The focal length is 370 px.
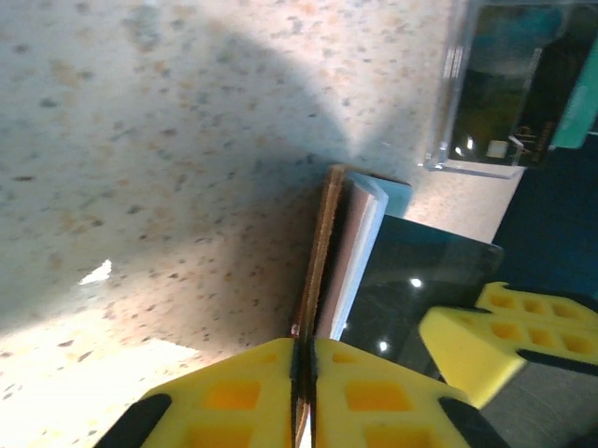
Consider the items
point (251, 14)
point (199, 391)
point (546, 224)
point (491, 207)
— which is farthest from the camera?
point (546, 224)

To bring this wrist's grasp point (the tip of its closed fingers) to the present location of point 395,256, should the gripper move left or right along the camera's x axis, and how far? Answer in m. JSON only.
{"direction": "right", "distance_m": 0.037}

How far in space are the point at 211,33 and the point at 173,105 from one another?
20 millimetres

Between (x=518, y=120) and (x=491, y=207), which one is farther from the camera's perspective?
(x=491, y=207)

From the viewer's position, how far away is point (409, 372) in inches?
2.78

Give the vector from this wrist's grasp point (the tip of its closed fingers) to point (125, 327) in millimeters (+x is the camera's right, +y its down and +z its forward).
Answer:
(-50, -5, 9)

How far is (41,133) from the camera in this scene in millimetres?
68

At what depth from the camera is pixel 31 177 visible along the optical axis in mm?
70

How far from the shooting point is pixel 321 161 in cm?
14.3

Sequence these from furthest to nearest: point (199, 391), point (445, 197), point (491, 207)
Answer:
point (491, 207) > point (445, 197) > point (199, 391)

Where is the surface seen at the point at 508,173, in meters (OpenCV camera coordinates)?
(0.126, -0.030, 0.217)

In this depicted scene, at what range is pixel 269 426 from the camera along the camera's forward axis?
0.055 m

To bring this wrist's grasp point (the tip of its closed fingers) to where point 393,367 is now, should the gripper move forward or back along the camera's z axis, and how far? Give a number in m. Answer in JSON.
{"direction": "back", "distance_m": 0.021}

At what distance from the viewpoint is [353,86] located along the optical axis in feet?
0.454

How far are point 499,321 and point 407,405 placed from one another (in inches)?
4.03

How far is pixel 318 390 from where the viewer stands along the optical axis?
0.065 metres

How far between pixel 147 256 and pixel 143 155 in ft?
0.092

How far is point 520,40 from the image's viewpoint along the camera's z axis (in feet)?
0.578

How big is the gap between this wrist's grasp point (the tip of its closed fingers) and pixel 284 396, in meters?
0.031

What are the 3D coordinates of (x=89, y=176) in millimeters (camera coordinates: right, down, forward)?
(-45, -10, 78)

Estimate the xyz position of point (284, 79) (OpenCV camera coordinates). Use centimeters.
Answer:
(-0.4, -4.4, 11.0)

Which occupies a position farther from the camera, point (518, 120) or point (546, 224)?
point (546, 224)

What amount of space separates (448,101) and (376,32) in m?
0.089

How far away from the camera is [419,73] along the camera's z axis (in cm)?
17.5

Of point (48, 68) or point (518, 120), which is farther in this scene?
point (518, 120)

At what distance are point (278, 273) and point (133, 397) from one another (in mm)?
67
